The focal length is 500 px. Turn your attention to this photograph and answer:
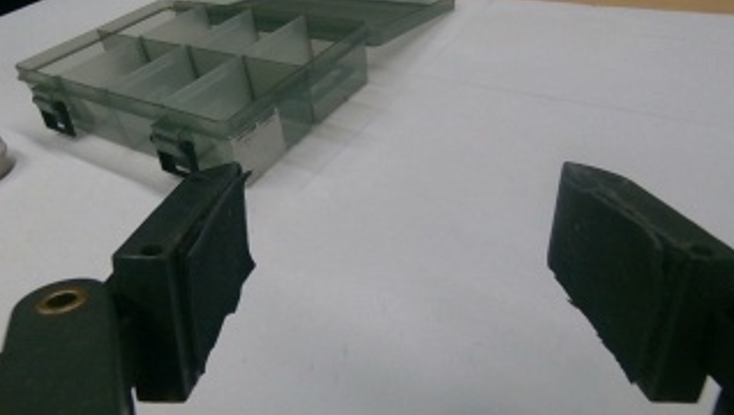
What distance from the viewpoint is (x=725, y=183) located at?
0.23 meters

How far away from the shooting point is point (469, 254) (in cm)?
21.1

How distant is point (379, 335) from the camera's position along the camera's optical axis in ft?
0.61

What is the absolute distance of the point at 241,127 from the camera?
239 mm

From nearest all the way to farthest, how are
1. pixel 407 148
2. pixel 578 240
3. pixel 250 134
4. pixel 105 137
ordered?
pixel 578 240 < pixel 250 134 < pixel 407 148 < pixel 105 137

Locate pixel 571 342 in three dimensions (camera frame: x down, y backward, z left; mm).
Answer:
(47, -177, -71)

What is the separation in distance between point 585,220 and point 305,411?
11.8 cm

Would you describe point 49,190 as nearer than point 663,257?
No

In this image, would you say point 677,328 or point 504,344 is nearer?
point 677,328

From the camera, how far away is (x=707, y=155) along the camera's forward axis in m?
0.24

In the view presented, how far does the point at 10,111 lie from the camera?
1.176ft

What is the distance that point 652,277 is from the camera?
0.07 meters

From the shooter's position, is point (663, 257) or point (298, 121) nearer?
point (663, 257)

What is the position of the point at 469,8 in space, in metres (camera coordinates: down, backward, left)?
(-0.167, -0.411, -0.085)

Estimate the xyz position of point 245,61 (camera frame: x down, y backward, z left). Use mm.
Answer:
(-86, -289, 71)

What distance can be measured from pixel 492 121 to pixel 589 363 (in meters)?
0.15

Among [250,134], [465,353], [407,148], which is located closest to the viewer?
[465,353]

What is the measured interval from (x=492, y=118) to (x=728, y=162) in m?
0.11

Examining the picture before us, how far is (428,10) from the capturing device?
1.218 feet

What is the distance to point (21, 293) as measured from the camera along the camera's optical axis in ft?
0.72

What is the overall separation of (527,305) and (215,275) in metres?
0.14

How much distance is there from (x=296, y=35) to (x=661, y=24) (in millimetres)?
258

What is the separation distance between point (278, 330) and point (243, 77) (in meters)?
0.17
